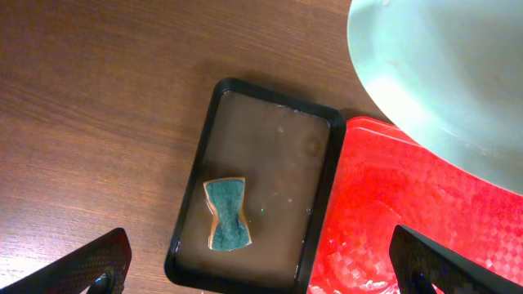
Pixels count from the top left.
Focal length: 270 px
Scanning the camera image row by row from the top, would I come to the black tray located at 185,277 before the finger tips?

No.

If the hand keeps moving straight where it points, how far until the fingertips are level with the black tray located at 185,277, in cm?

Roughly 16.2 centimeters.

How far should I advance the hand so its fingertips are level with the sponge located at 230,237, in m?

I'd say 0.188 meters.

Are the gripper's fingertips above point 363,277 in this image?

Yes.

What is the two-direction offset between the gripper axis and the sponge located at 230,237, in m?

The gripper should go 0.041 meters left and 0.185 meters down.

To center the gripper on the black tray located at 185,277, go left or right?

Left, no doubt.

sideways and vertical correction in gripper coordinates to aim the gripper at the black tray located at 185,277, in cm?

You'd move 9.8 centimeters left and 22.9 centimeters down.

